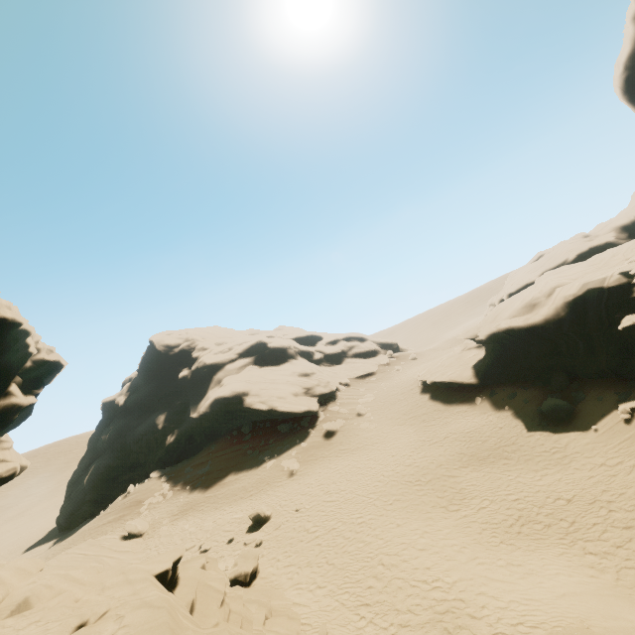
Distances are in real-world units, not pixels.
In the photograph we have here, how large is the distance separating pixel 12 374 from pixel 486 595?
18.1 meters

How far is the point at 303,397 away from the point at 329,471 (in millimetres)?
11932

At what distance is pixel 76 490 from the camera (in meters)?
43.2

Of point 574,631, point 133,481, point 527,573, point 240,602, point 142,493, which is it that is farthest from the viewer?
point 133,481

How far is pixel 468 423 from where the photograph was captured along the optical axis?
2366 centimetres

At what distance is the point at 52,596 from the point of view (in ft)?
27.5

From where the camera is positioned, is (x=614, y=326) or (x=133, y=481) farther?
(x=133, y=481)

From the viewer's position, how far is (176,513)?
1094 inches

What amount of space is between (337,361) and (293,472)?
24161 mm

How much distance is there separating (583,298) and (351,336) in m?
36.4

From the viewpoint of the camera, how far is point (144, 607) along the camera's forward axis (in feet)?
23.0

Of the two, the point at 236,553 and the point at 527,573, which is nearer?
the point at 527,573

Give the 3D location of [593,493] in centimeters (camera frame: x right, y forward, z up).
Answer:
(1193, 1371, -761)

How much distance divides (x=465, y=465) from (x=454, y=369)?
11.6 m

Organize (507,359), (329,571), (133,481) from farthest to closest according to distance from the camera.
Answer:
1. (133,481)
2. (507,359)
3. (329,571)

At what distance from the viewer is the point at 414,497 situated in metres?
17.5

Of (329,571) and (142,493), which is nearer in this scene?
(329,571)

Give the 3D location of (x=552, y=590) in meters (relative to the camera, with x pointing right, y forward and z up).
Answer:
(7.49, 10.13, -8.72)

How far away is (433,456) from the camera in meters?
20.9

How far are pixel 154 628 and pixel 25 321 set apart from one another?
926 centimetres

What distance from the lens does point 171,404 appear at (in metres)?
44.4

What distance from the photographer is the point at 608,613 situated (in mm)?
9023

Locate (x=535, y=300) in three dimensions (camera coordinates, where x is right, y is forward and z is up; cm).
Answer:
(1599, 2331, 127)
